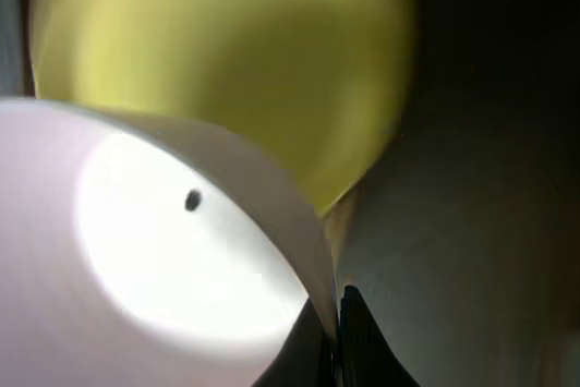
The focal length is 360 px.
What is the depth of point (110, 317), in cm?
13.3
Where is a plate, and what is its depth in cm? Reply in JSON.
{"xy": [224, 70], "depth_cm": 21.5}
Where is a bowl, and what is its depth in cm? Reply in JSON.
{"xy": [146, 245], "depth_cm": 12.9}
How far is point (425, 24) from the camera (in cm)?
20.7
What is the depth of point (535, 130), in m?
0.206
